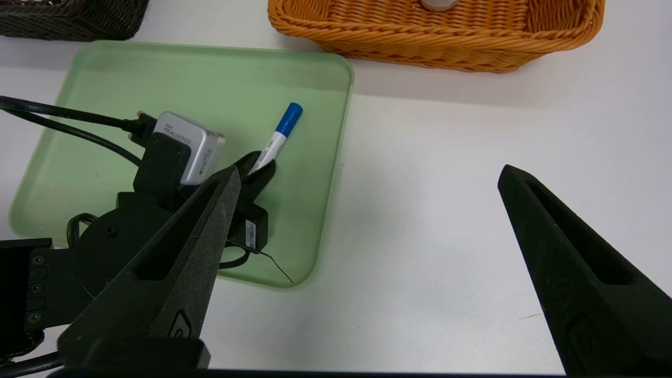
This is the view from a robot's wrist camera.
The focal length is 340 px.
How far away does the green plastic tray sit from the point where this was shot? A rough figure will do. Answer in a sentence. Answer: The depth of the green plastic tray is 16 in.
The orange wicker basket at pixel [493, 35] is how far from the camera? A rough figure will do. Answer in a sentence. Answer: In camera coordinates, the orange wicker basket at pixel [493, 35] has a depth of 11 in.
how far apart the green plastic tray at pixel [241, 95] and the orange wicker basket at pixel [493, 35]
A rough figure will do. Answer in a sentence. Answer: The actual distance between the green plastic tray at pixel [241, 95] and the orange wicker basket at pixel [493, 35] is close to 11 in.
